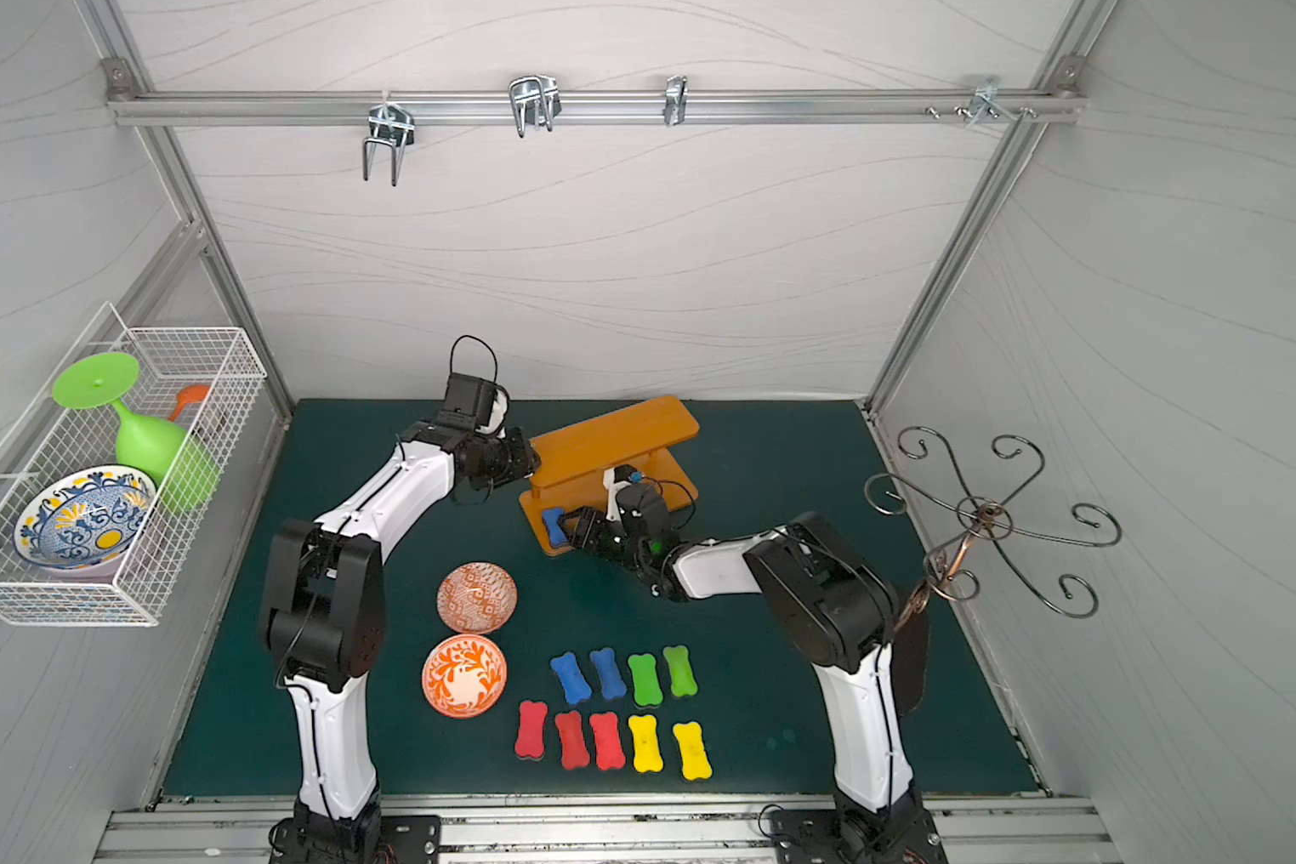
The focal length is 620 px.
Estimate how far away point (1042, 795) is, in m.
0.814
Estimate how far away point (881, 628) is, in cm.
58.4
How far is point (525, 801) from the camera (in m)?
0.810
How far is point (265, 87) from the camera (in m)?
0.820
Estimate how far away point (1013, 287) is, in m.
0.913
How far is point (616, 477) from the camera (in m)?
0.969
